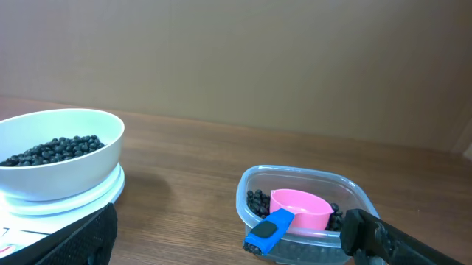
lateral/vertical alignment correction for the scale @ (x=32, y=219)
left 23.6 cm, then down 13.7 cm

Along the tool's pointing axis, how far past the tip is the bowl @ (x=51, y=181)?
about 14.0 cm

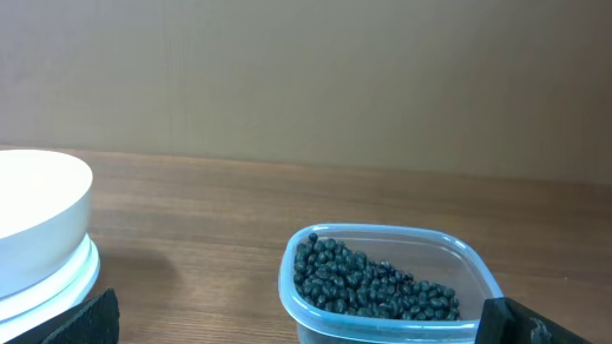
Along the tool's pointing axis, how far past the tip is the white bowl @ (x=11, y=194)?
about 25.0 cm

